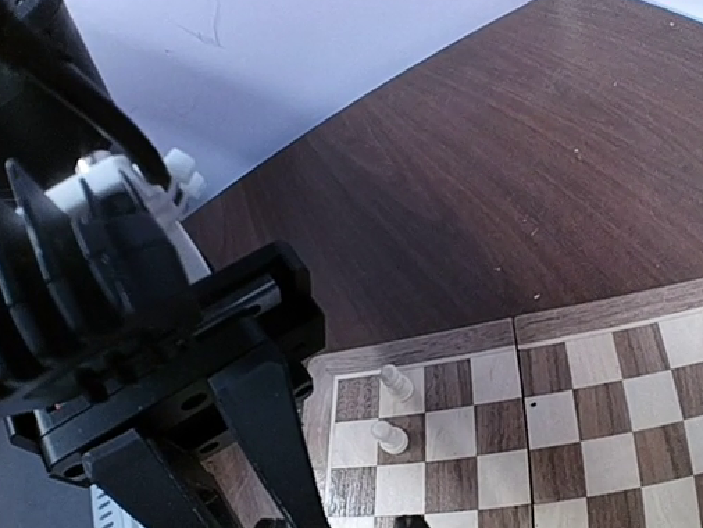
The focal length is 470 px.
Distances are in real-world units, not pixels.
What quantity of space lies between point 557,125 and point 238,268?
0.374 meters

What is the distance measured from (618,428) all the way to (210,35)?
22.12 inches

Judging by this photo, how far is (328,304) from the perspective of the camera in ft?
1.259

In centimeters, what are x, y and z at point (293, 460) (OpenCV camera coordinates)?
(-1.4, 4.9, 11.0)

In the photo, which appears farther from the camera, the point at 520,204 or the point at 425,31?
the point at 425,31

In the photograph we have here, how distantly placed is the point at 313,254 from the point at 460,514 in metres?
0.268

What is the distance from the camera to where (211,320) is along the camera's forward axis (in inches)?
4.86

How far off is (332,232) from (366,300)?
9.2 centimetres

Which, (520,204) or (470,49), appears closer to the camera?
(520,204)

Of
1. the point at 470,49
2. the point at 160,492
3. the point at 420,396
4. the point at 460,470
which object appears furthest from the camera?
the point at 470,49

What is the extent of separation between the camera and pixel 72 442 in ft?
0.328

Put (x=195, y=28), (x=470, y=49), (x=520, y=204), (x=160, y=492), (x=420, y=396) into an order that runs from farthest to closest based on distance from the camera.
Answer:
(x=470, y=49)
(x=195, y=28)
(x=520, y=204)
(x=420, y=396)
(x=160, y=492)

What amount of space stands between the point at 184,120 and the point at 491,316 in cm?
44.9

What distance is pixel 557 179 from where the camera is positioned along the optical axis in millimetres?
362

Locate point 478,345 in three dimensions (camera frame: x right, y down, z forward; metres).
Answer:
(0.078, 0.049, 0.279)

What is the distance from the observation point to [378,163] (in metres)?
0.472

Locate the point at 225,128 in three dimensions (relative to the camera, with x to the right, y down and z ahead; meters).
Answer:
(-0.163, -0.178, 0.586)

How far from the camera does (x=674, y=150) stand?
1.072 ft

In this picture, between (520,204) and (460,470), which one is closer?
(460,470)

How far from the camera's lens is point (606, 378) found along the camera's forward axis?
0.759 feet

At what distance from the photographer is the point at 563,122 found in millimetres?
398

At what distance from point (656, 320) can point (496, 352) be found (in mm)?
101

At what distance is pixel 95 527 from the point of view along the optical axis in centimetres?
33.3
